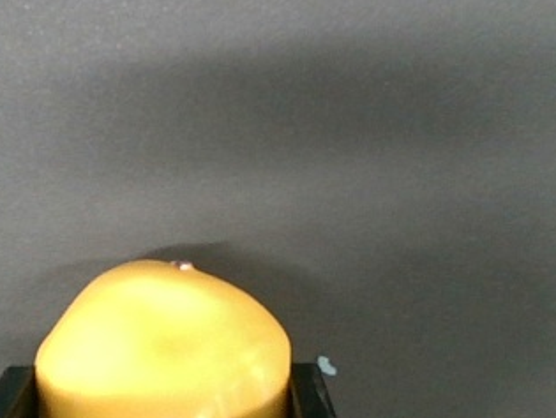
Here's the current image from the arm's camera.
Looking through the camera, the surface at (99, 357) is about 13.6 centimetres away.
The distance between the lens and the surface at (369, 209) is 18.0 centimetres.
Looking at the surface at (105, 415) and the surface at (302, 143), the camera sits closer to the surface at (105, 415).
The z-distance from the camera to the surface at (209, 62) is 16.6 centimetres.
The distance from the camera to the surface at (360, 14) is 16.7 centimetres.
